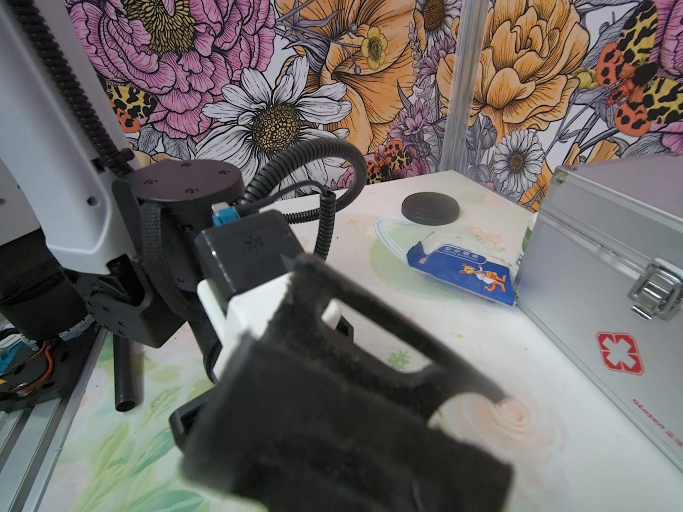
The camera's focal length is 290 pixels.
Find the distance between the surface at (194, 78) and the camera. 53.5 centimetres
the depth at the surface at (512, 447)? 22.6 centimetres
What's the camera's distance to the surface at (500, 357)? 29.3 centimetres
